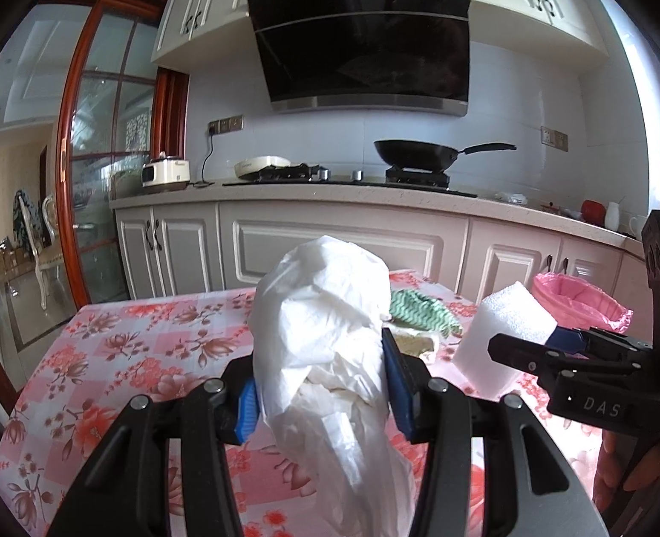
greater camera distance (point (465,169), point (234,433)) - Point (465,169)
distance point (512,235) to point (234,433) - 707mm
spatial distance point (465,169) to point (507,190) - 232mm
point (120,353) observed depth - 278mm
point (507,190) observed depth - 975mm
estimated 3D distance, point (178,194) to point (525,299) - 971mm
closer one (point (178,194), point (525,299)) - Point (525,299)
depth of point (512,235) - 550mm
